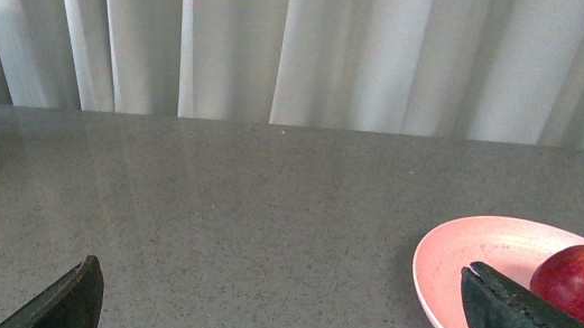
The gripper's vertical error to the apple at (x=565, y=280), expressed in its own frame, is 0.174 metres down.
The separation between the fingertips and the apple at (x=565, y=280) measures 0.358 metres.
